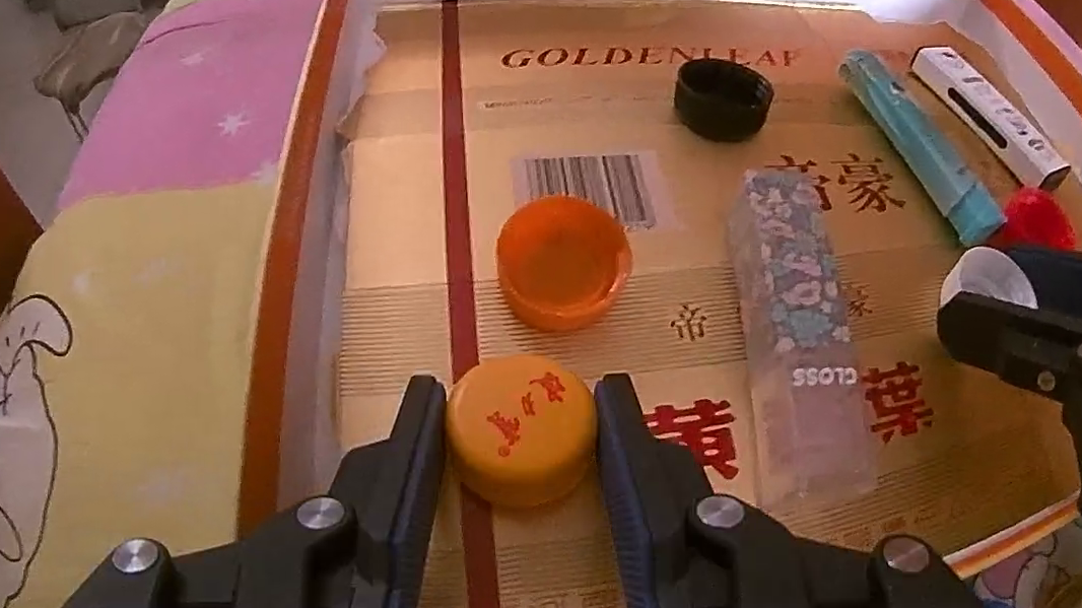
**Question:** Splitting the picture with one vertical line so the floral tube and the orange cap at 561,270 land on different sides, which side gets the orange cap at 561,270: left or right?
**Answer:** left

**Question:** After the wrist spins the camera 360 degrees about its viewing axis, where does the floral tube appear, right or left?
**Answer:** right

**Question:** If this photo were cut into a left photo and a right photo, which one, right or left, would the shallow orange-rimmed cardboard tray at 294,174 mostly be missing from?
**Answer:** right

